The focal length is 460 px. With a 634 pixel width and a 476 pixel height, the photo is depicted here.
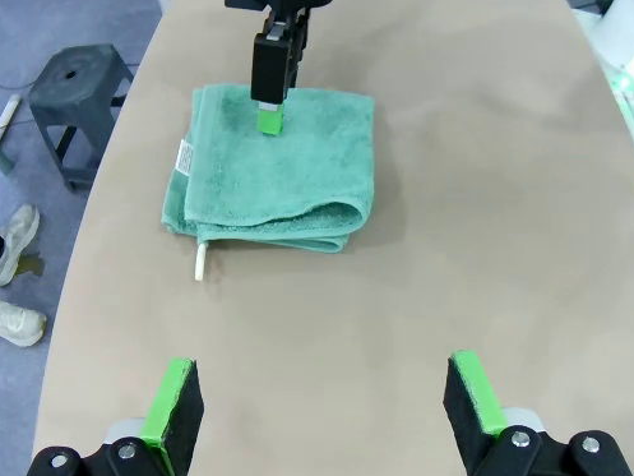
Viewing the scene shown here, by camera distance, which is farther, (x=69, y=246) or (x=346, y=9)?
(x=69, y=246)

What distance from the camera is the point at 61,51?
1276 mm

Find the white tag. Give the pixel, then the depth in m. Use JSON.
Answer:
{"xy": [185, 157], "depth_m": 0.437}

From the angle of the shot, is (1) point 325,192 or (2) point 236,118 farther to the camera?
(2) point 236,118

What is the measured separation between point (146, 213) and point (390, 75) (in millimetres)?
301

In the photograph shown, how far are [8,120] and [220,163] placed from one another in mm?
1894

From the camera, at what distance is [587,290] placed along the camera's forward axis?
36.9 centimetres

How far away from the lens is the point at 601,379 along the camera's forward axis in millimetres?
331

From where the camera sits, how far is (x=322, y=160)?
41.7 cm

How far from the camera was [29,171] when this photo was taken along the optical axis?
1594 mm

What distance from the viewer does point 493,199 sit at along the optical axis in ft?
1.360

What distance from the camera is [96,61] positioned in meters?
1.232

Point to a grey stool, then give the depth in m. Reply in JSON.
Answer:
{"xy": [75, 81], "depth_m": 1.196}

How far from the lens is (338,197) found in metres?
0.386

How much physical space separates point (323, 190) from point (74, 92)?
3.672 feet

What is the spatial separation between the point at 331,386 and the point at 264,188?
0.589ft

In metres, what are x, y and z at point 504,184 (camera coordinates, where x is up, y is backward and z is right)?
(0.052, -0.423, 0.182)

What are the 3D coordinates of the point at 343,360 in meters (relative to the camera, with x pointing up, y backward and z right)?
(-0.095, -0.350, 0.021)

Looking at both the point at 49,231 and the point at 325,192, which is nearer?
the point at 325,192
